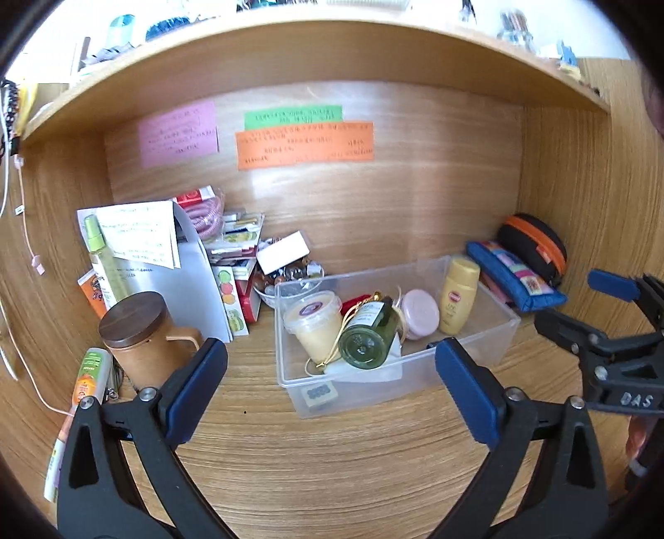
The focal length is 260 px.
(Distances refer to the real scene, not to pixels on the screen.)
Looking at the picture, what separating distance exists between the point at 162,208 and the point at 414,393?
32.5cm

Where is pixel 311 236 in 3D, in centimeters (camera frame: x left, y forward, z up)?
(3.4, 41.5, 5.3)

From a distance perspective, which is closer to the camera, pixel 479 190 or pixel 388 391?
pixel 388 391

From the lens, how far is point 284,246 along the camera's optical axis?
345 millimetres

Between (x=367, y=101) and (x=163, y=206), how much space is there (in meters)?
0.309

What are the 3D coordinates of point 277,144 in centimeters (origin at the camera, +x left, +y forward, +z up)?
(8.1, 34.2, 18.4)

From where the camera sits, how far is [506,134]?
1.118 ft

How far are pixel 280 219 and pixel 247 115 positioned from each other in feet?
0.575

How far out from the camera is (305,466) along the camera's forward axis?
0.593 feet

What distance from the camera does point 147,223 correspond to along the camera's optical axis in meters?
0.213

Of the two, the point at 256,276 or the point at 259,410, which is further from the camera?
the point at 256,276

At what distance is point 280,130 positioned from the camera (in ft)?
1.086

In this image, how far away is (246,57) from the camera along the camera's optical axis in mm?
186

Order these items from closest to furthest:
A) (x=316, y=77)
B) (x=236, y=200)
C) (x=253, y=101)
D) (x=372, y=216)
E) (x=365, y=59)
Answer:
(x=365, y=59), (x=316, y=77), (x=253, y=101), (x=236, y=200), (x=372, y=216)

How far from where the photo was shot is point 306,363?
0.954 ft

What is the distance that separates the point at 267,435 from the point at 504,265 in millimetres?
409

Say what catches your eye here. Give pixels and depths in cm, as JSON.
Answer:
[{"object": "green bottle", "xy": [367, 335], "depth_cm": 18.3}, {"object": "patchwork blue pouch", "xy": [514, 276], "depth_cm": 32.0}]

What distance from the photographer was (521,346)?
0.275 meters
